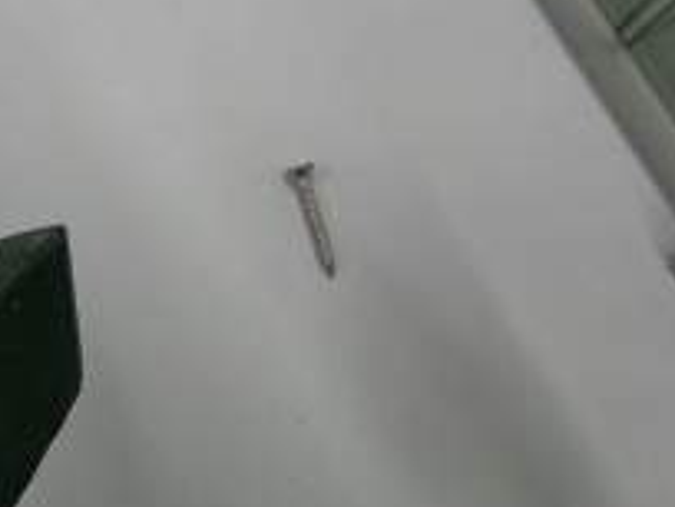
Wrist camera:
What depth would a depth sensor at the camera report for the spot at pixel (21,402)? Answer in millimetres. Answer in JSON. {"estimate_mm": 82}
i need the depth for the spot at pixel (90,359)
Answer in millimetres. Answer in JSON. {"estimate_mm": 150}
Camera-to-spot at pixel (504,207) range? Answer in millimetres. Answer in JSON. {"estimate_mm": 160}
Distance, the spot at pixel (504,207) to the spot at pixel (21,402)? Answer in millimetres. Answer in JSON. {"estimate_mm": 110}
